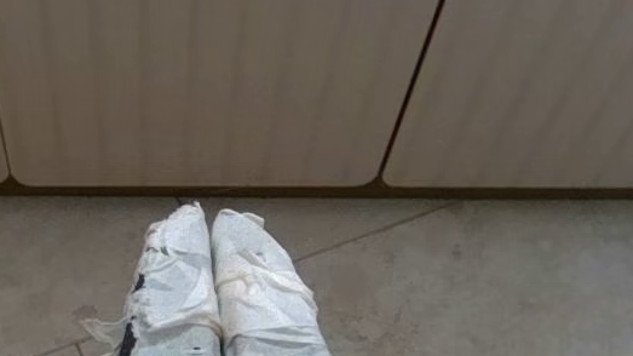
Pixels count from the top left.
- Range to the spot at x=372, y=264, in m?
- 0.97 meters.
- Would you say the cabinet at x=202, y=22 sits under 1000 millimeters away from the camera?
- Yes.
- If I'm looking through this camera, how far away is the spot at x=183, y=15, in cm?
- 76 centimeters.
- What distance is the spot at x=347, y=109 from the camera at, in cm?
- 89 centimeters.
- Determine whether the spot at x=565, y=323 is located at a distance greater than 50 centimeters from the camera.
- Yes.
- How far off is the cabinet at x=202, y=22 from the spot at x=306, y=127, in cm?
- 18 centimeters.
